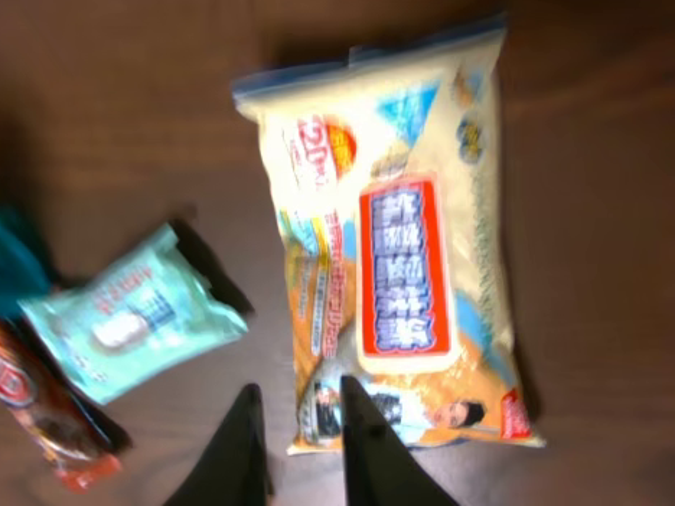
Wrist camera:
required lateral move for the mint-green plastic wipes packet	left
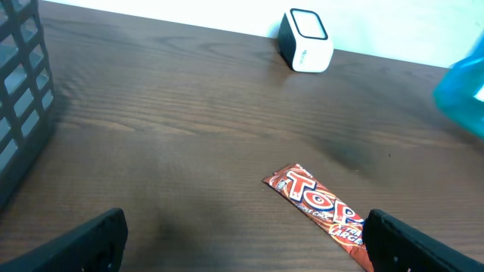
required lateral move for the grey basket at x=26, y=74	left
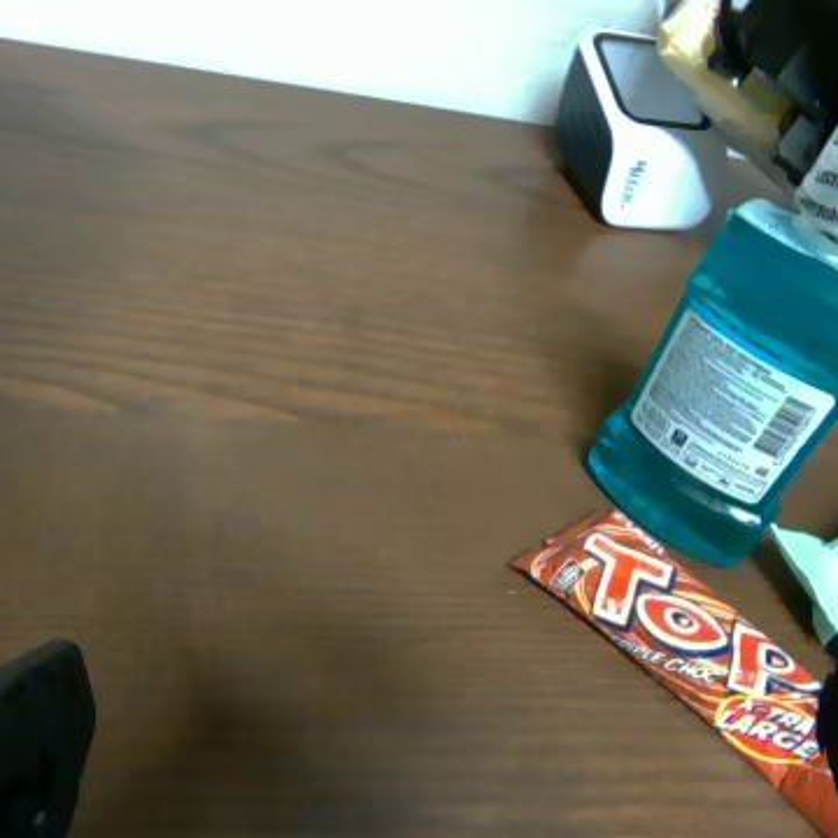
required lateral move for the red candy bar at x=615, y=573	right
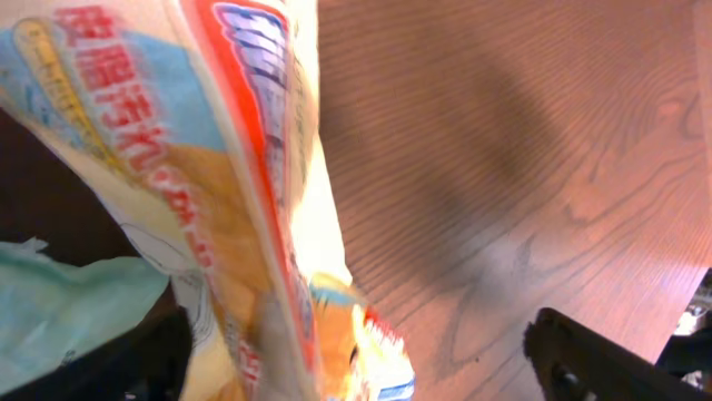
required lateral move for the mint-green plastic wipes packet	left
